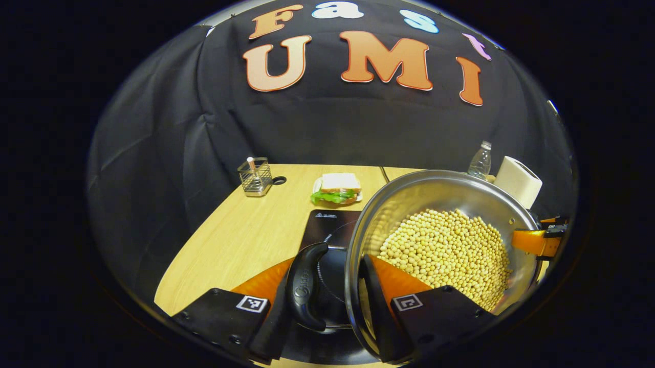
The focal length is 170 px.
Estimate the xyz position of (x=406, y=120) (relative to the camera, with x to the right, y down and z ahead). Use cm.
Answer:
(30.0, -27.9, 52.3)

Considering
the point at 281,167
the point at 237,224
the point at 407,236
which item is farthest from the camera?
the point at 281,167

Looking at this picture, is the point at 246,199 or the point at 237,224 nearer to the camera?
the point at 237,224

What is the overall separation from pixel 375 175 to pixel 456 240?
436 millimetres

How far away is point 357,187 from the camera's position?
42.8 cm

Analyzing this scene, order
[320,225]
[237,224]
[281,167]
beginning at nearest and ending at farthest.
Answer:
[320,225] → [237,224] → [281,167]

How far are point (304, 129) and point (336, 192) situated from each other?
373 millimetres

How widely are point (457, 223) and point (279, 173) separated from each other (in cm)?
59.9

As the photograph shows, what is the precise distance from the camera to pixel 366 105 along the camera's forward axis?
523mm

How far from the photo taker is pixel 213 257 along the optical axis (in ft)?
0.865

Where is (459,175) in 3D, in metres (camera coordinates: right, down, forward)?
(0.198, -0.018, 0.184)

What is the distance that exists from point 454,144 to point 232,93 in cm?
99.2

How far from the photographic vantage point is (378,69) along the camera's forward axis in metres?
0.413

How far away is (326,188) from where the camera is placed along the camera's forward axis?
0.424m

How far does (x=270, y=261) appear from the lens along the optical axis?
27.5 centimetres

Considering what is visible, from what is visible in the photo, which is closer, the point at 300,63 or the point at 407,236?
the point at 407,236

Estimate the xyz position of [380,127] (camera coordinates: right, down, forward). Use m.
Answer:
(0.207, -0.255, 0.565)

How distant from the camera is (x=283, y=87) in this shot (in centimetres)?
51.4

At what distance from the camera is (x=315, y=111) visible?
574mm

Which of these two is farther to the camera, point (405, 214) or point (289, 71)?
point (289, 71)

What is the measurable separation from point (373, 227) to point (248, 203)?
40.4cm

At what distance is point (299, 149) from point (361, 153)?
0.273 m

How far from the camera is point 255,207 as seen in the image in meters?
0.433
